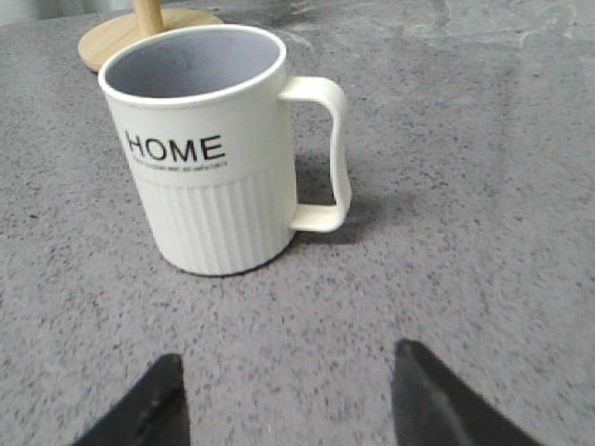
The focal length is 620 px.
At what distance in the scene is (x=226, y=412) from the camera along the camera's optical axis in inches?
9.37

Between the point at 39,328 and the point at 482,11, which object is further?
the point at 482,11

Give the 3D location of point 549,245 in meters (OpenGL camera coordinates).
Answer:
(0.120, -0.011, -0.300)

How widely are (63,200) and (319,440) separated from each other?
0.736 feet

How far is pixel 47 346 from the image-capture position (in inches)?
10.78

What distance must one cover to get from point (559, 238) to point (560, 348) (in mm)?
72

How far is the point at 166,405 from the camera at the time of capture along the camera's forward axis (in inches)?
3.62

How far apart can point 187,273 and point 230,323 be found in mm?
44

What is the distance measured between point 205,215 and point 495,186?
164mm

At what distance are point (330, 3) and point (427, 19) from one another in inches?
4.18

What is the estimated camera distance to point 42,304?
0.296 meters

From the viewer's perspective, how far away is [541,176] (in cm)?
34.4

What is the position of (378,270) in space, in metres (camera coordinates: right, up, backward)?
(0.039, -0.023, -0.296)

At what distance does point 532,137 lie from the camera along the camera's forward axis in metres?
0.377

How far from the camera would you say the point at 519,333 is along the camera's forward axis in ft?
0.847

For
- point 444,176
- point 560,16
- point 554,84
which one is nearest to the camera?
point 444,176

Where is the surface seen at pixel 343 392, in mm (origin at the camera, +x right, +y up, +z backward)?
(18, -66, -241)

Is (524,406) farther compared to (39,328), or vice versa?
(39,328)

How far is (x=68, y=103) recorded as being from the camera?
1.554ft

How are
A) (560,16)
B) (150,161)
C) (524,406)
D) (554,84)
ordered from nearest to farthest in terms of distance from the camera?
(524,406) → (150,161) → (554,84) → (560,16)

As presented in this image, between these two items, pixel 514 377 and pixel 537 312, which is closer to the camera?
pixel 514 377

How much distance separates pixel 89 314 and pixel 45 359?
0.029 metres

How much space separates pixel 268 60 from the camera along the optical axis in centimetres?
29.1
